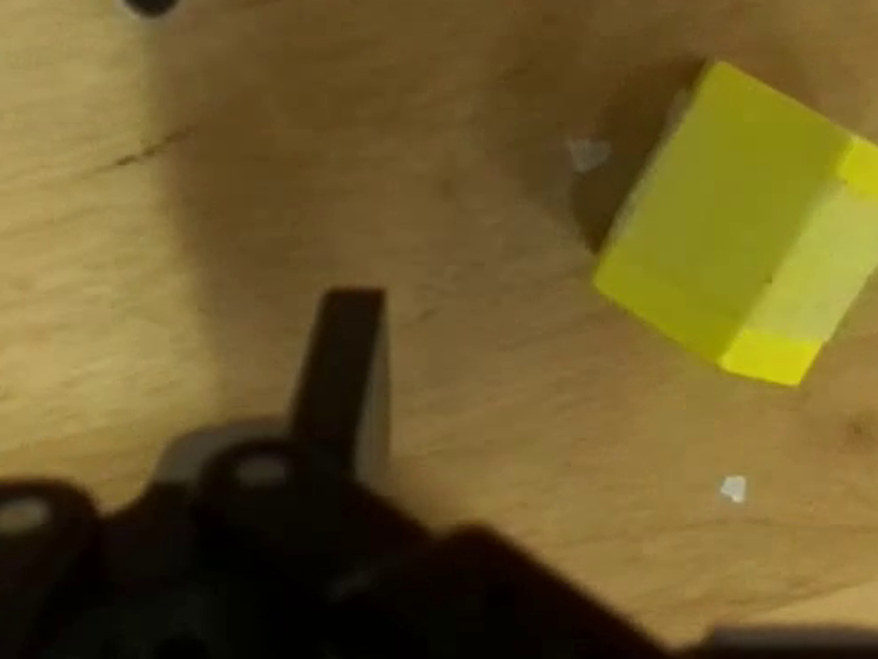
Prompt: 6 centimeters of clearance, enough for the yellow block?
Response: Yes.

